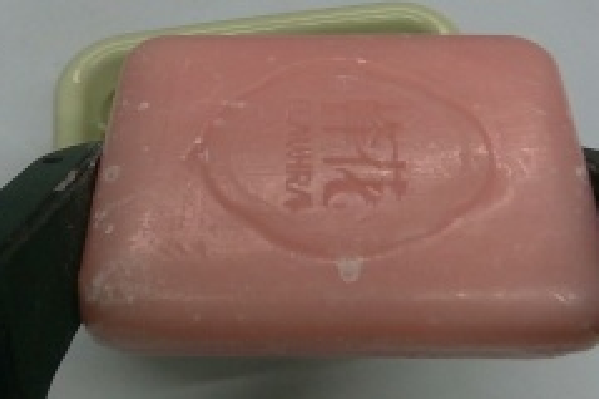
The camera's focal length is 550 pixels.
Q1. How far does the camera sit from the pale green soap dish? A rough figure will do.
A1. 16 centimetres

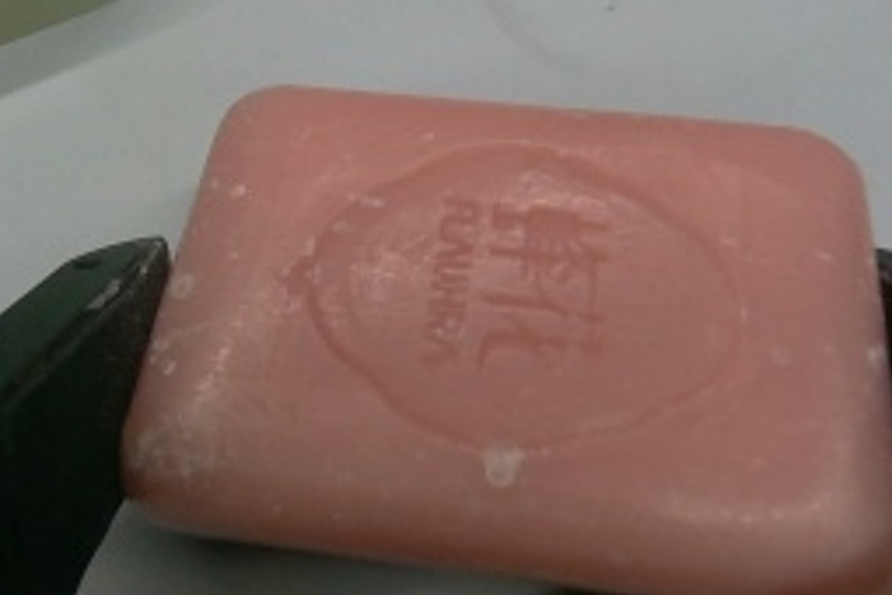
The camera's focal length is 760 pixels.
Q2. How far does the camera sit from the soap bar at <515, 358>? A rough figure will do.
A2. 7 centimetres

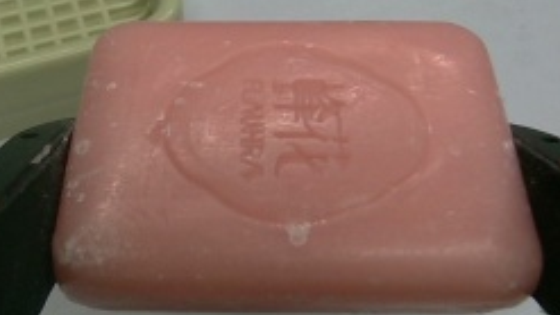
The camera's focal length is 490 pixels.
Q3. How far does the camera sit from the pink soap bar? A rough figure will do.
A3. 7 centimetres

